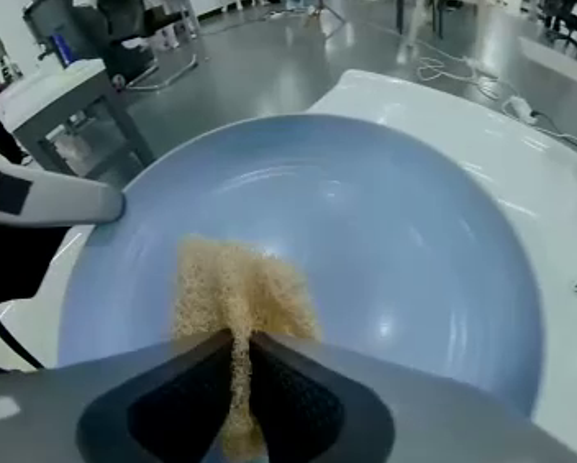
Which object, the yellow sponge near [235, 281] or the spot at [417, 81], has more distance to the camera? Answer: the spot at [417, 81]
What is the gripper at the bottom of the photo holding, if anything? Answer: It is pinching a tan, porous sponge or loofah-like cloth.
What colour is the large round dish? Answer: Light blue
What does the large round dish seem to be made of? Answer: It seems to be made of smooth, glossy plastic or glazed ceramic.
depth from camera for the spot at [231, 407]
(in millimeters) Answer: approx. 101 mm
